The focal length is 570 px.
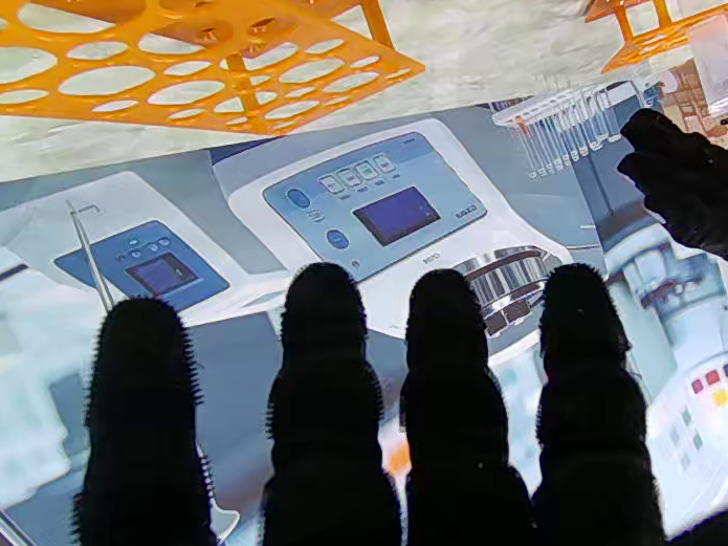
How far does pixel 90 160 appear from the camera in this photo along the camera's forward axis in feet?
1.597

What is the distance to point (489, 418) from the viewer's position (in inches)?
4.20

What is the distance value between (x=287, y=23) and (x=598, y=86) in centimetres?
119.8

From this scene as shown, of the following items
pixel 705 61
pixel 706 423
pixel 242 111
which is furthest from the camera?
pixel 706 423

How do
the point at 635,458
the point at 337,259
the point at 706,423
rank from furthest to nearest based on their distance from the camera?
the point at 706,423
the point at 337,259
the point at 635,458

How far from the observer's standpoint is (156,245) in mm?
645

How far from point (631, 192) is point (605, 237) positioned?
0.544ft

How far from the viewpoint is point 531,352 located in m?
0.898

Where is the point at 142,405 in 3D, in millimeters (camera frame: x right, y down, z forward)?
(-36, 22, 101)

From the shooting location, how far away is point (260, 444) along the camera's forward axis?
2.114 ft

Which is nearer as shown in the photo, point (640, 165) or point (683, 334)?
point (640, 165)

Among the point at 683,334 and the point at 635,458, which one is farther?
the point at 683,334

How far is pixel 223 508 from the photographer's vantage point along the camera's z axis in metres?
0.616

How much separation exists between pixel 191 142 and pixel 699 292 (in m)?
1.208

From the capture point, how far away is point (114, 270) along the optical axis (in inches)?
24.39

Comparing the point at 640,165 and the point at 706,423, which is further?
the point at 706,423

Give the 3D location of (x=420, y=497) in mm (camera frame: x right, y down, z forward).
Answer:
(10, 40, 101)

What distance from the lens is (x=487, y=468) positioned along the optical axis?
101mm

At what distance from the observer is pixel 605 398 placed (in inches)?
3.95

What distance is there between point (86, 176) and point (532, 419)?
668mm

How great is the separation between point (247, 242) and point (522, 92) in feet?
1.349

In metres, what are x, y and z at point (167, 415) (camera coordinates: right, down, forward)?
(-0.032, 0.024, 0.102)

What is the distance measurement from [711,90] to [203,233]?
524mm
